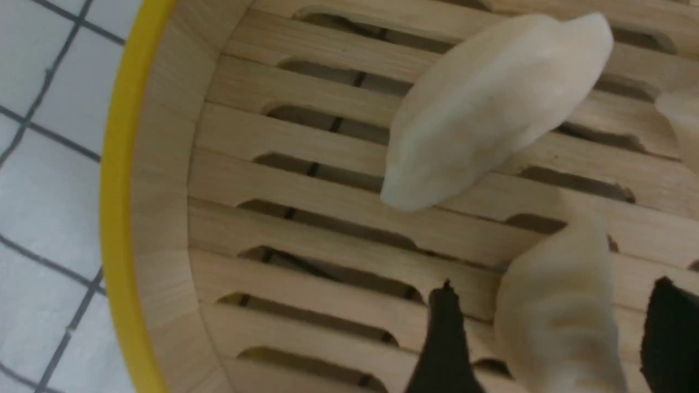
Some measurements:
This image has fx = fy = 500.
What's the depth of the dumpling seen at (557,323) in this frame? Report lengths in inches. 4.7 in
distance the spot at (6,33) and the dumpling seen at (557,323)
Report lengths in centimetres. 20.3 cm
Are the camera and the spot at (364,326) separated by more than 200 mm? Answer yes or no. No
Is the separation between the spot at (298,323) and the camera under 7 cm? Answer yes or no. No
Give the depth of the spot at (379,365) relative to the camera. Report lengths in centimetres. 13.9 cm
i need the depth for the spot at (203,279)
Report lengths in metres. 0.146 m
